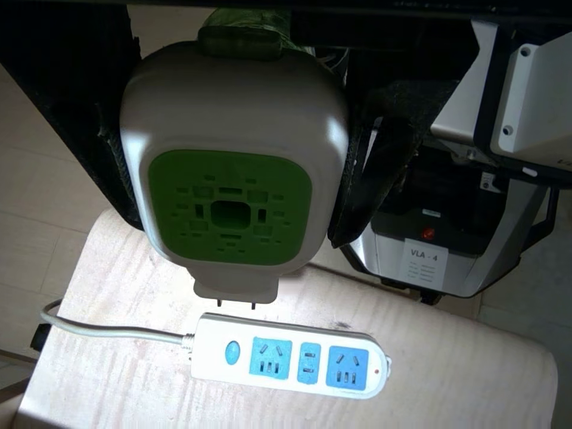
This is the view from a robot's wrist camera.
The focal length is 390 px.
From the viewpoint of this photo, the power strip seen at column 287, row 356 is 35.0 centimetres away.
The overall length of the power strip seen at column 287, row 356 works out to 17.8 centimetres.
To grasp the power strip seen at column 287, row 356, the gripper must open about 5.6 centimetres.
